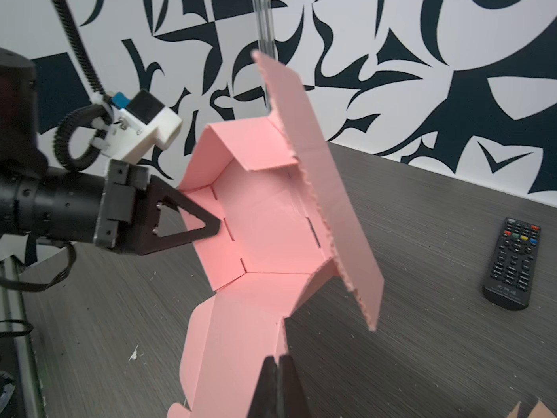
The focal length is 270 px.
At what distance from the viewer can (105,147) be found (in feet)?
0.81

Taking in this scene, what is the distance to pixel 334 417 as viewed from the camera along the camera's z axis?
0.26m

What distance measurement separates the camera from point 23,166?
0.20m

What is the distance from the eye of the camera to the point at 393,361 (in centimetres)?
29.7

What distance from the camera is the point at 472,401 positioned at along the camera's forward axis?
259 mm

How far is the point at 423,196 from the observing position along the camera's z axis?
0.51m

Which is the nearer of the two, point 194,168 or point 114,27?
point 194,168

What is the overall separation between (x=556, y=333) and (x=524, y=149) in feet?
1.05

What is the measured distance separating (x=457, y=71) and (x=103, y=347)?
72.4cm

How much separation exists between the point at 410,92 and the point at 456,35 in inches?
4.52

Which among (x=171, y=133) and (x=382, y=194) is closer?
(x=171, y=133)

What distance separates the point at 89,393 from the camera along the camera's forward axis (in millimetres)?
313

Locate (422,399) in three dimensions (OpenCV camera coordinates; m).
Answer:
(0.147, 0.183, 0.266)

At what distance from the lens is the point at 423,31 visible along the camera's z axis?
516 millimetres

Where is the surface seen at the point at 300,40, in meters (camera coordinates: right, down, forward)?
(0.056, -0.415, 0.714)

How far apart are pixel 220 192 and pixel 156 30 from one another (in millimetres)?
503

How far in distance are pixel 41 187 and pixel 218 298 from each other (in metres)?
0.17

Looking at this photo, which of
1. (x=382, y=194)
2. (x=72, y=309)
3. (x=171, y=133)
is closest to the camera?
(x=171, y=133)

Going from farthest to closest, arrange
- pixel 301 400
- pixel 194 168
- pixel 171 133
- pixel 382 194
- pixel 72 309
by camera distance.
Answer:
pixel 382 194 > pixel 72 309 > pixel 171 133 > pixel 194 168 > pixel 301 400

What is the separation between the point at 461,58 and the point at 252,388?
1.973 feet

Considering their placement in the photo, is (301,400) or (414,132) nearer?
(301,400)

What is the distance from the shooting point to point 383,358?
0.985 ft

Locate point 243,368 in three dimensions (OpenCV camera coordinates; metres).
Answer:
(-0.025, 0.105, 0.184)
